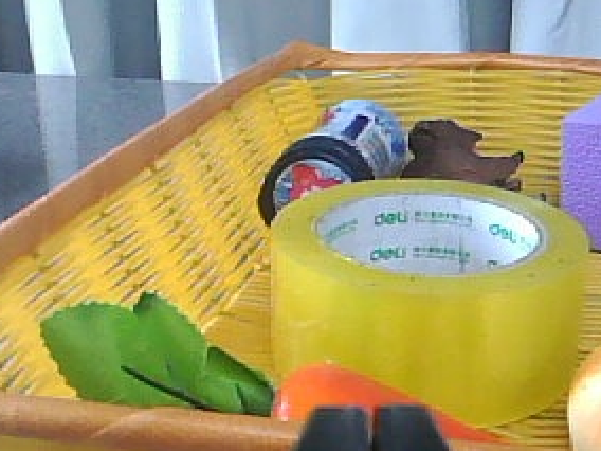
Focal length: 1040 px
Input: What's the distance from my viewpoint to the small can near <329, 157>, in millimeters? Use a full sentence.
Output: Measured from the camera, the small can near <329, 157> is 445 mm away.
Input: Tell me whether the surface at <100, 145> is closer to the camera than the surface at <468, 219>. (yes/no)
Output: No.
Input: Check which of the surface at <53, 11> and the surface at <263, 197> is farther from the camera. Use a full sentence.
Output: When the surface at <53, 11> and the surface at <263, 197> are compared by camera distance, the farther is the surface at <53, 11>.
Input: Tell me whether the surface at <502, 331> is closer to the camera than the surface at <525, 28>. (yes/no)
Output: Yes.
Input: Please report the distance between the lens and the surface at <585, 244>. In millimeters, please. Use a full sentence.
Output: The surface at <585, 244> appears at a camera distance of 341 mm.
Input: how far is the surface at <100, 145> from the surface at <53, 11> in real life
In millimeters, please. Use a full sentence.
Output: Measured in 3D, the distance from the surface at <53, 11> to the surface at <100, 145> is 203 mm.
